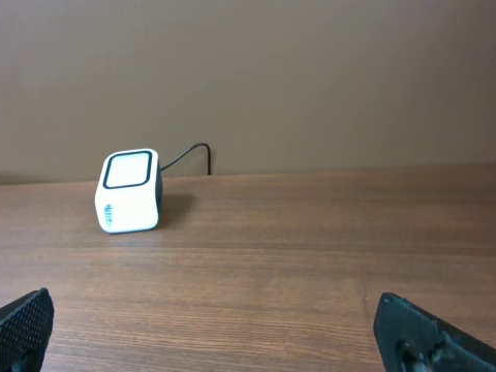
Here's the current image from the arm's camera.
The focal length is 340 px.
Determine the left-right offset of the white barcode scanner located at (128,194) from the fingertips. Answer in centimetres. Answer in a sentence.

Compared with the fingertips, the white barcode scanner located at (128,194) sits off to the side by 12.4 centimetres left.

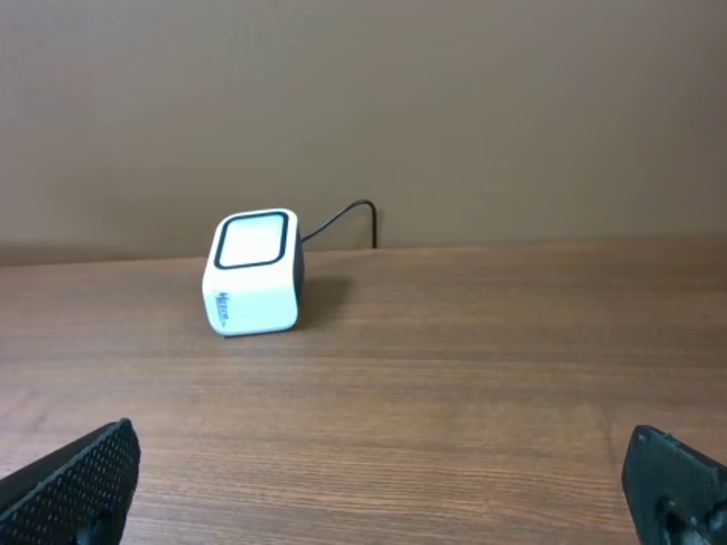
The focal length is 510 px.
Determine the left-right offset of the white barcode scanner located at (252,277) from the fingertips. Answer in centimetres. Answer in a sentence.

Compared with the fingertips, the white barcode scanner located at (252,277) sits off to the side by 12.4 centimetres left.

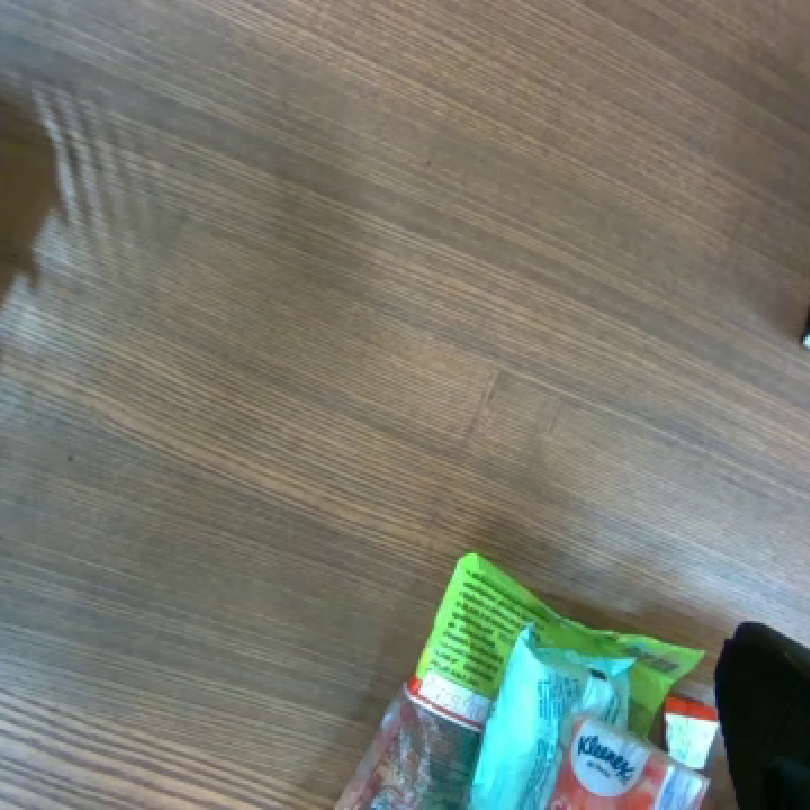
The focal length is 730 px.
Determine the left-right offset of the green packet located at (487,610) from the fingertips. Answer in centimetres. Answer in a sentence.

Compared with the fingertips, the green packet located at (487,610) sits off to the side by 6.0 centimetres right.

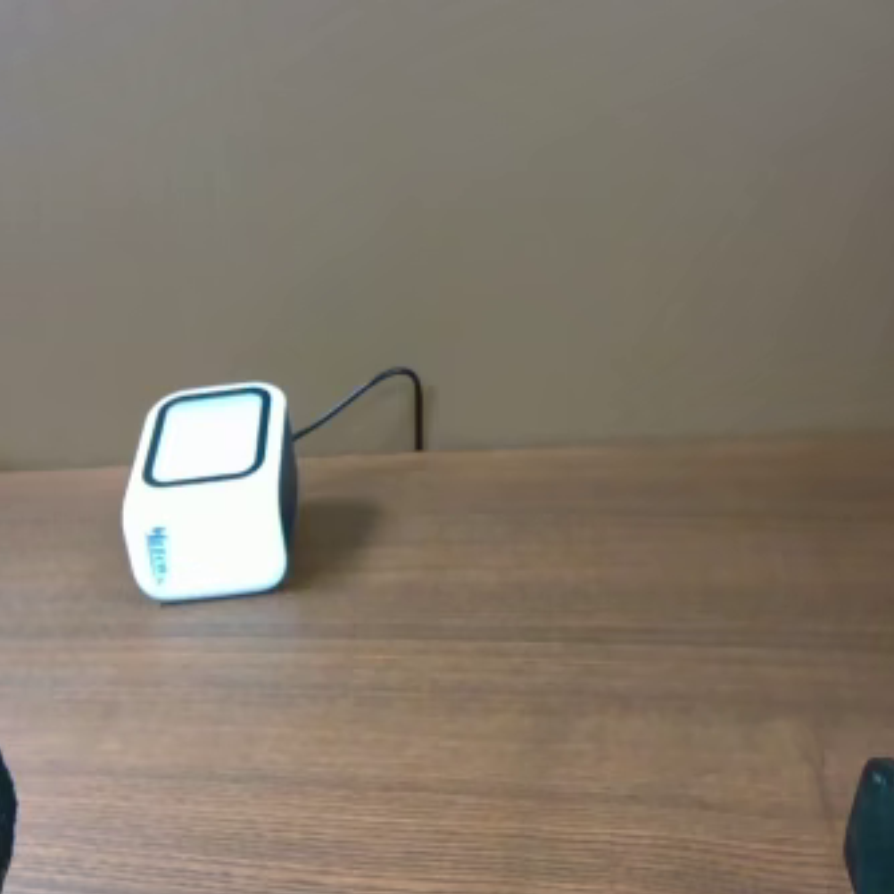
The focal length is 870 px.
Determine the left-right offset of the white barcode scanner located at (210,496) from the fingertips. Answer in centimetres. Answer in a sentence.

Compared with the fingertips, the white barcode scanner located at (210,496) sits off to the side by 12.5 centimetres left.

